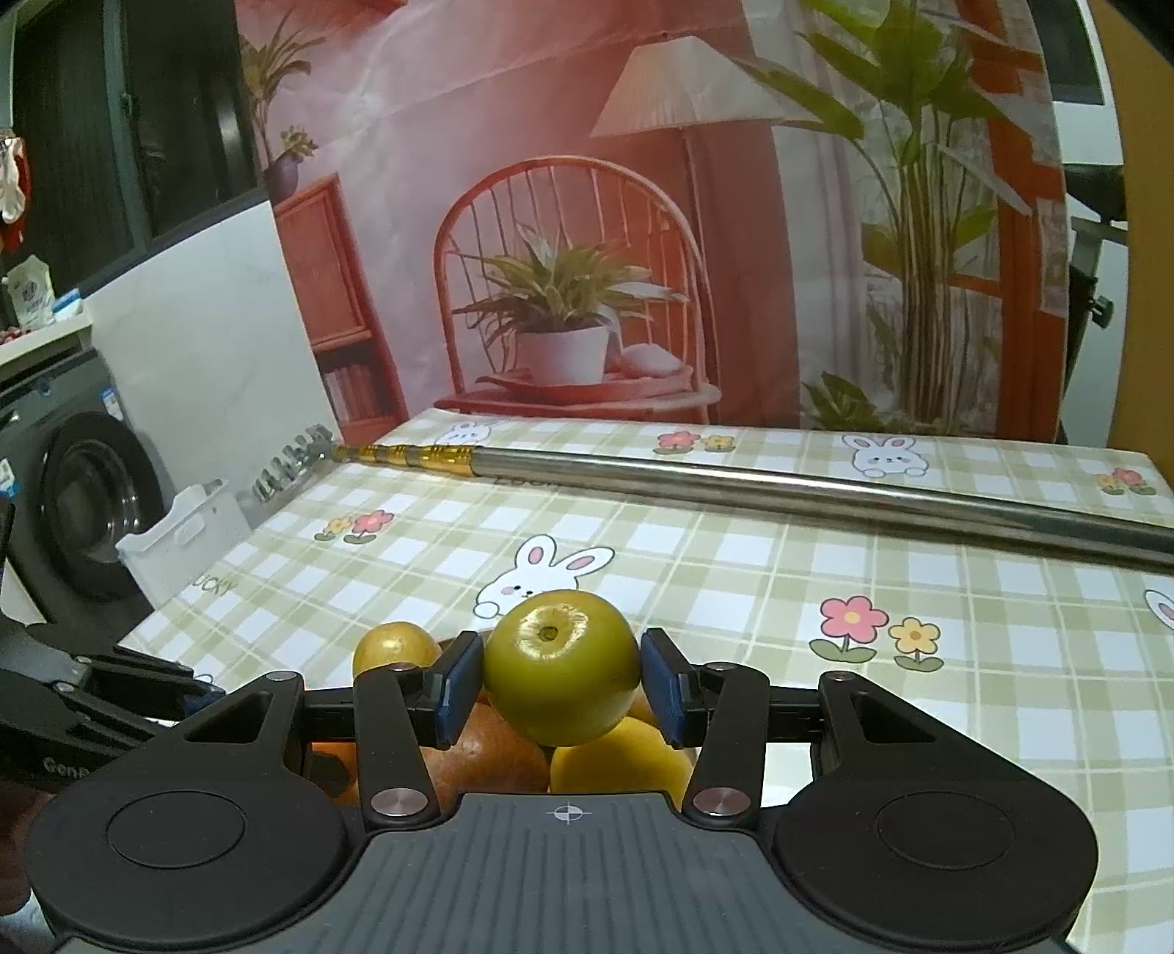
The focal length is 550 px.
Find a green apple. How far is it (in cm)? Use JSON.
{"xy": [562, 665], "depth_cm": 12.0}
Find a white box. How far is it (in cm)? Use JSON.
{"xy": [184, 529], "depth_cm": 106.8}
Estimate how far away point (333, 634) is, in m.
0.374
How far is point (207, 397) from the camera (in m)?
1.285
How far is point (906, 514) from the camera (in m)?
0.329
